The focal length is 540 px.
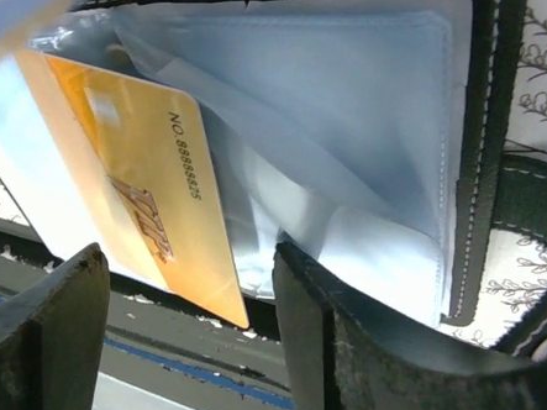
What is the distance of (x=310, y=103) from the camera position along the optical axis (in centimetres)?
10.6

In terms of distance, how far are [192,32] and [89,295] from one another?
5.9 cm

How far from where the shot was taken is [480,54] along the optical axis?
9.3 cm

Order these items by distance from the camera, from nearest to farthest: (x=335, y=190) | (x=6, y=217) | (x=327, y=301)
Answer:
(x=327, y=301) → (x=335, y=190) → (x=6, y=217)

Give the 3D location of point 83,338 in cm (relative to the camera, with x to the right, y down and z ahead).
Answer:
(-3.9, 2.7, 10.6)

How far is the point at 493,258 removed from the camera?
0.136m

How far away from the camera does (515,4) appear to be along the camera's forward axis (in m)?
0.086

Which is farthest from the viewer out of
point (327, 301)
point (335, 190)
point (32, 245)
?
point (32, 245)

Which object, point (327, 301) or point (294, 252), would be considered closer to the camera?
point (327, 301)

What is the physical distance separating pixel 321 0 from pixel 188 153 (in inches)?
1.64

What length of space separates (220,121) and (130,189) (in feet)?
0.116

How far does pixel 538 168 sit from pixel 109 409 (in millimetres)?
393

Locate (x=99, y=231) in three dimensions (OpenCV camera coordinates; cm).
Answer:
(-5.5, 0.8, 16.2)

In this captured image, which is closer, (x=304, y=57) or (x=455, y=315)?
(x=304, y=57)

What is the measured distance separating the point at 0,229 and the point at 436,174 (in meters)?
0.205

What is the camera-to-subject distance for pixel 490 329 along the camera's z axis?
15.8 cm

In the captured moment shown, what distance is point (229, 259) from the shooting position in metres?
0.140

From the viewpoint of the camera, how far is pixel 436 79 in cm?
9.6

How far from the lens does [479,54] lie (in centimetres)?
9.3

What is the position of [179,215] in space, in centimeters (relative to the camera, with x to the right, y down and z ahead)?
(-2.4, 0.3, 13.3)

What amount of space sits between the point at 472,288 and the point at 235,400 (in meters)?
0.170

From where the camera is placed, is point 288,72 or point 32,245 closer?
point 288,72

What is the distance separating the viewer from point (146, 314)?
238mm
